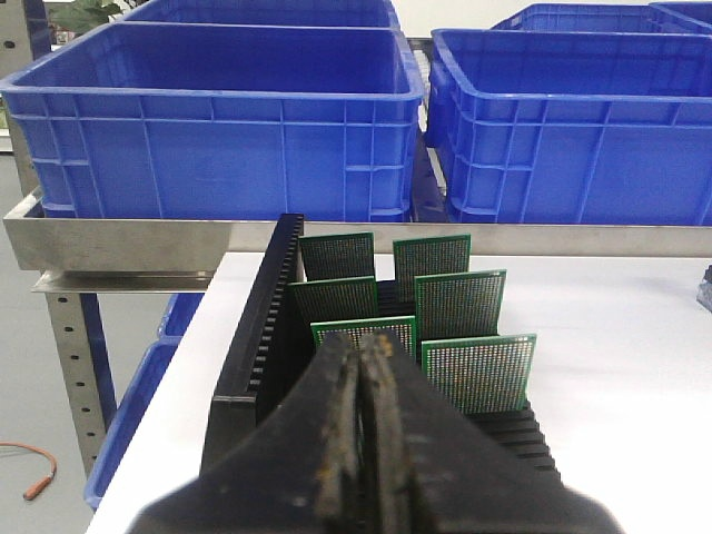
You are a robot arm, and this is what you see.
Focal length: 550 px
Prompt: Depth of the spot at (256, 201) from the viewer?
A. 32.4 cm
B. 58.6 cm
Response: B

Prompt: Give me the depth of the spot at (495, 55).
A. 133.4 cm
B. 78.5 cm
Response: B

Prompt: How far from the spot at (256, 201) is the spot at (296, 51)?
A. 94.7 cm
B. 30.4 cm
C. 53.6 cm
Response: B

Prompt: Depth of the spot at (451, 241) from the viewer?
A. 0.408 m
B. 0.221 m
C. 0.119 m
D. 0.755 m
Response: A

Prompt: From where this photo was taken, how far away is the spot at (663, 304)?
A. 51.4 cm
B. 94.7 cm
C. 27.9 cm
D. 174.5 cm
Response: A

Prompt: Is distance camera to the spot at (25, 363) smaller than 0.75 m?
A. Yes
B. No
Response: B

